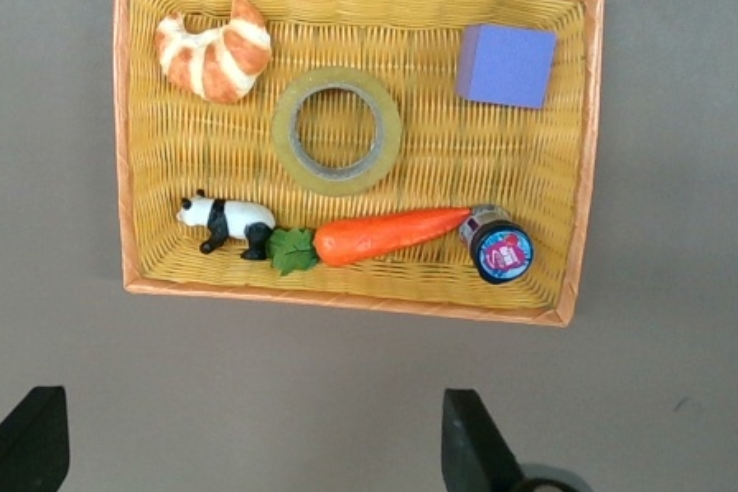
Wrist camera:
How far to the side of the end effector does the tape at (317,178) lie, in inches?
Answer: From here, 1.1 in right.
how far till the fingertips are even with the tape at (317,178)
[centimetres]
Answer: Approximately 41.2 cm.
